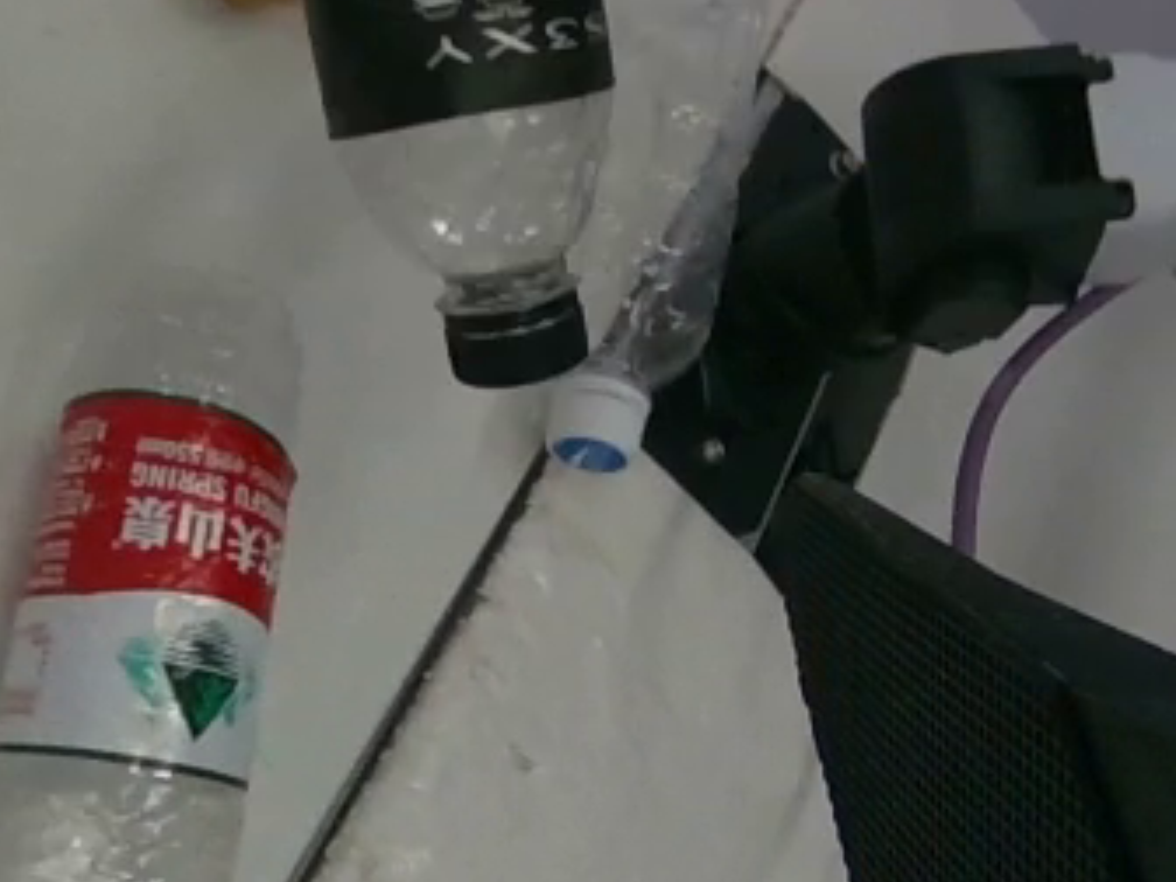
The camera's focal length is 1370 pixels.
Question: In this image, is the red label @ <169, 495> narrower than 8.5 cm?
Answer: Yep

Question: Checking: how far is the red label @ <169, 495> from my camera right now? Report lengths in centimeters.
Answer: 32.8

